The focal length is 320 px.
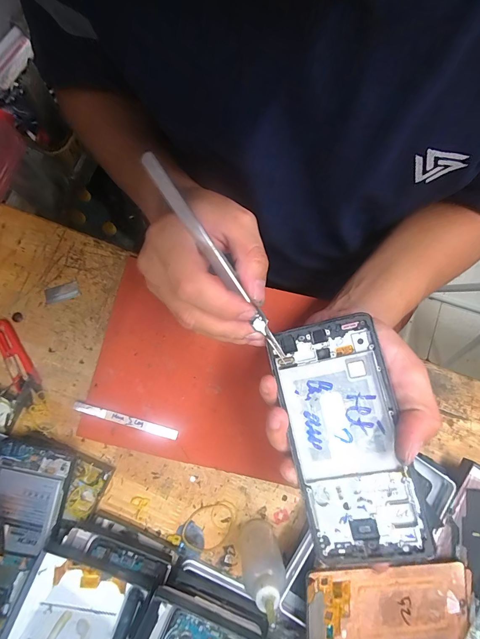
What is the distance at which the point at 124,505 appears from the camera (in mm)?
325

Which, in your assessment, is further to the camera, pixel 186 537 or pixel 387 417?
pixel 186 537

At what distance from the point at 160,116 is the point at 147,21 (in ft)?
0.23

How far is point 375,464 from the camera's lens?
210 mm

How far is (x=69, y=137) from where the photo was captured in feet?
1.66

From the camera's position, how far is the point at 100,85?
0.28 meters

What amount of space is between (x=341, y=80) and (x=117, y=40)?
0.17m

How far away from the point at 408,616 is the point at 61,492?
335 millimetres

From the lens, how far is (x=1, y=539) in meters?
0.29

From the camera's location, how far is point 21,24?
48.4 cm

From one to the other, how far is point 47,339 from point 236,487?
0.26 m

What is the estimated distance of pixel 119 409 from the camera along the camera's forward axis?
336 millimetres

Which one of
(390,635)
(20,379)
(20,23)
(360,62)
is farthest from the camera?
(20,23)

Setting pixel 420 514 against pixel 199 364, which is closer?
pixel 420 514

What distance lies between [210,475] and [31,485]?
17.0 cm

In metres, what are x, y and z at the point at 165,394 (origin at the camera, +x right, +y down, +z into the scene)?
(-0.080, 0.081, 0.340)

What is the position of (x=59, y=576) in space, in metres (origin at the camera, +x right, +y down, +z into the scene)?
(-0.158, 0.225, 0.276)

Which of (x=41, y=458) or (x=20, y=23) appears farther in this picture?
(x=20, y=23)

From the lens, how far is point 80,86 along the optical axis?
0.29 m

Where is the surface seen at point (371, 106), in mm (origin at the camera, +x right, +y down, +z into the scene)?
(84, -137, 203)

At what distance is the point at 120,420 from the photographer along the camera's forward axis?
1.089 ft

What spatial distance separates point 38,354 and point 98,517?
0.18m

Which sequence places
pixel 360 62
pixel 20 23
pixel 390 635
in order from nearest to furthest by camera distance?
pixel 360 62
pixel 390 635
pixel 20 23
